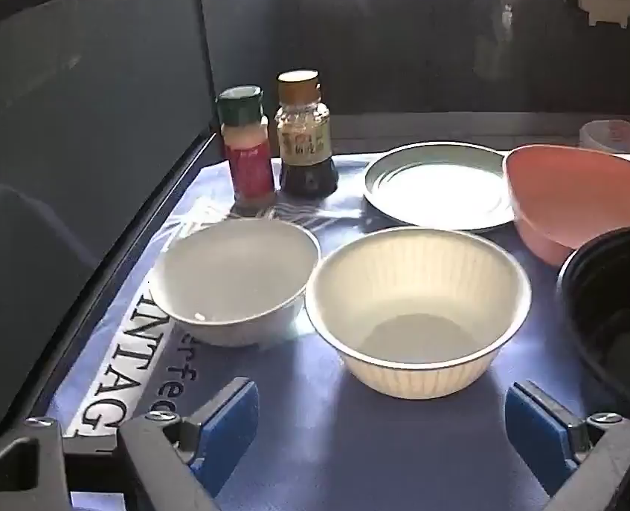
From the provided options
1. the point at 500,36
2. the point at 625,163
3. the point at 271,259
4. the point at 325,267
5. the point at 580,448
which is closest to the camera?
the point at 580,448

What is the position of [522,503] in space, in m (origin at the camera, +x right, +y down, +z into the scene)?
(0.086, 0.106, 0.208)

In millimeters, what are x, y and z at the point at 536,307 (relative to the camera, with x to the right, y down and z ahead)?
(130, 31, 311)

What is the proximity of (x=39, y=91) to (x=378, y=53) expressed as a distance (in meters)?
1.282

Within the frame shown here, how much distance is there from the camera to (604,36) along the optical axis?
1.349 m

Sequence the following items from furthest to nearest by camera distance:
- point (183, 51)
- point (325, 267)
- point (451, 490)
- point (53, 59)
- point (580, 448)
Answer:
point (183, 51) > point (53, 59) > point (325, 267) > point (451, 490) > point (580, 448)

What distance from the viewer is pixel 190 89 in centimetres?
81.2

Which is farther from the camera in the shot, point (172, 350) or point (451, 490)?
point (172, 350)

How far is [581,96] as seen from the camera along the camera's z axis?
4.887 feet

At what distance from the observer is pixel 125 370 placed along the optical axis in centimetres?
30.4

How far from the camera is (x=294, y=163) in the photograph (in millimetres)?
442

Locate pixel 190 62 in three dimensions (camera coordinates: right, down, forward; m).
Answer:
(-0.196, -0.294, 0.805)

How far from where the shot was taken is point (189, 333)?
0.972 feet

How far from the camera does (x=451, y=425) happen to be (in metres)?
0.250

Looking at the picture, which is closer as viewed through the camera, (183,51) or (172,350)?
(172,350)

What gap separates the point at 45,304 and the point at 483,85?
1.441 meters

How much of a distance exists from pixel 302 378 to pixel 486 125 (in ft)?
4.966

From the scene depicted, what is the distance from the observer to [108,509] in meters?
0.217

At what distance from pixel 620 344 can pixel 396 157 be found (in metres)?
0.255

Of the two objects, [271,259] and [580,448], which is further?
[271,259]

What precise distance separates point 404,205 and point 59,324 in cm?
34.0

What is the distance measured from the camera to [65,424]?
0.888ft

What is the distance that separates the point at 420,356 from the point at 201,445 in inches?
8.01
